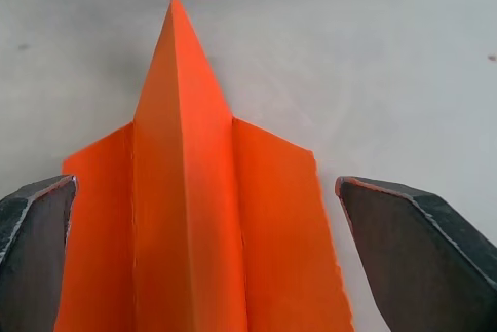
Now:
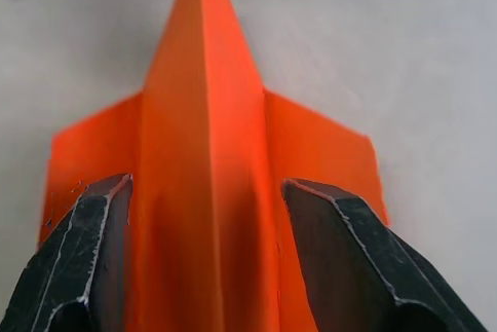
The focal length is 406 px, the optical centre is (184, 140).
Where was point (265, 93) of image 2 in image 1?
[233, 119]
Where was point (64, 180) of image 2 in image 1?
hidden
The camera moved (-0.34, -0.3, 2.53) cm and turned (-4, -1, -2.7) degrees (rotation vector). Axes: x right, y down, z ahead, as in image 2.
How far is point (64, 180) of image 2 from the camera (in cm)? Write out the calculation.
Same point in image 1: hidden, so can't triangulate
Estimated depth ≈ 12.1 cm
